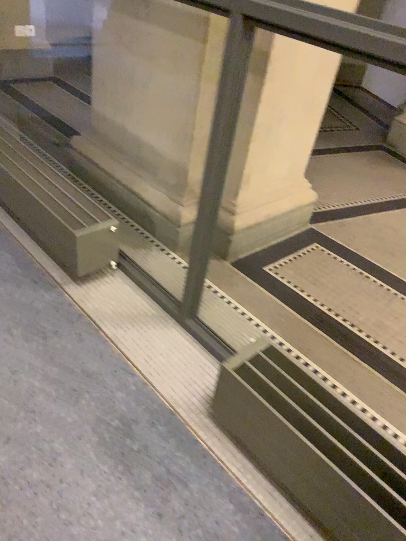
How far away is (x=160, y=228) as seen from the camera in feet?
7.55

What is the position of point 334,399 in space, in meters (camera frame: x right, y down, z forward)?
(0.38, 0.39, 1.28)

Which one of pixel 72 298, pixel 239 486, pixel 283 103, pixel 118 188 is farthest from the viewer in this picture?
pixel 118 188

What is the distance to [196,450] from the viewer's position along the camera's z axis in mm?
1377

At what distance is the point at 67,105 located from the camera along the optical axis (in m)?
3.70

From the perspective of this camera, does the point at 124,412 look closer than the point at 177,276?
Yes

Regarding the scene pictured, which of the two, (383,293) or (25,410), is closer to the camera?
(25,410)

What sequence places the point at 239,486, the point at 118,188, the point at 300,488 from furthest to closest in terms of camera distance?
the point at 118,188, the point at 239,486, the point at 300,488

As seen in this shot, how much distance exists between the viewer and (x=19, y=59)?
13.0 feet

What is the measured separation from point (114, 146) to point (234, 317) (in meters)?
1.19

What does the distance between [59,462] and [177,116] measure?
1.52 m

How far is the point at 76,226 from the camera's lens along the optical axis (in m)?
1.79

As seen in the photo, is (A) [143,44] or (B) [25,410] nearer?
(B) [25,410]

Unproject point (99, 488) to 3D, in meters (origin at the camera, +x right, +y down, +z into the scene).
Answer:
(-0.28, 0.62, 1.24)

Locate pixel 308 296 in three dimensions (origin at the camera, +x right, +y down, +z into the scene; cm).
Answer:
(50, 15, 211)

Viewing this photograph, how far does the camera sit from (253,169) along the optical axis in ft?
6.87

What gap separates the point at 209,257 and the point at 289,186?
0.96 m

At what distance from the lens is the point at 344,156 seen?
368 cm

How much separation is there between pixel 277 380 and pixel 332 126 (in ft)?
11.5

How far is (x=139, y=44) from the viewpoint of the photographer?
2070 millimetres

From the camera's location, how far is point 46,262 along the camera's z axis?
78.5 inches

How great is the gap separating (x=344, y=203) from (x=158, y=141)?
133 centimetres

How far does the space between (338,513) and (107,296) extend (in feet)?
3.85
